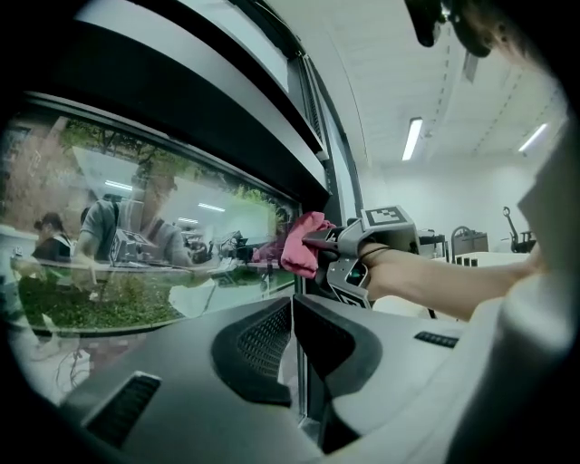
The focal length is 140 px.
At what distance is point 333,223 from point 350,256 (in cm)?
14.9

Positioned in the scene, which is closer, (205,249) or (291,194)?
(205,249)

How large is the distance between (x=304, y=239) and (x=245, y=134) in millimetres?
188

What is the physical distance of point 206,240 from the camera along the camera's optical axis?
16.2 centimetres

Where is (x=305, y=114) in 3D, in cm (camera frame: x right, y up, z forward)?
(3.8, 32.6, 32.3)

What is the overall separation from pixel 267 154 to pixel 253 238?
0.454ft

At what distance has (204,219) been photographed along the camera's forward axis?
16.1 cm

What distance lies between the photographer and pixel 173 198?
0.126 metres

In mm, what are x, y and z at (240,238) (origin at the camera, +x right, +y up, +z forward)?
(-83, -16, 211)

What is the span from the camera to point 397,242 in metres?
0.157

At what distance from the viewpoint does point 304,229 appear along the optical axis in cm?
26.8

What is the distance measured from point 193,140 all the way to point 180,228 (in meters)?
0.103

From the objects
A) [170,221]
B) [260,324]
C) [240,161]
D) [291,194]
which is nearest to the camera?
[260,324]

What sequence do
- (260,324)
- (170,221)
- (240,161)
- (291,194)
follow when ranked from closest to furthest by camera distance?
(260,324)
(170,221)
(240,161)
(291,194)

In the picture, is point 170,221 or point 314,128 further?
point 314,128

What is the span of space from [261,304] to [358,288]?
0.105m

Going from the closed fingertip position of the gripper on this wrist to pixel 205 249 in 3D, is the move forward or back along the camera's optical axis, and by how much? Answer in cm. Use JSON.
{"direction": "forward", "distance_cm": 5.1}

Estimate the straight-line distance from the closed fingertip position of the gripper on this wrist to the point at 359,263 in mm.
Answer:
95

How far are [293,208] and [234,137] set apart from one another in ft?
0.722

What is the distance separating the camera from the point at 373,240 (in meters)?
0.172

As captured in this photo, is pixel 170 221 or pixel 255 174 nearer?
pixel 170 221

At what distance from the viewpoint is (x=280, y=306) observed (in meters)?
0.087

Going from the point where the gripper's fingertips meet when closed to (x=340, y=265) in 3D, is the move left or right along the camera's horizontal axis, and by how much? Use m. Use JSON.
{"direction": "right", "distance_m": 0.054}

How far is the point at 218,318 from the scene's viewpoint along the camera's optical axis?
0.210ft

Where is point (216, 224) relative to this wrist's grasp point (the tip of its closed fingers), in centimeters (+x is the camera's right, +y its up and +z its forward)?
(-11.4, 5.9, 6.5)

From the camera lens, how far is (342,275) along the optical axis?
0.158 meters

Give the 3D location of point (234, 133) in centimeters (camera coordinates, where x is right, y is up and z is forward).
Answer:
(-6.3, 10.2, 12.3)
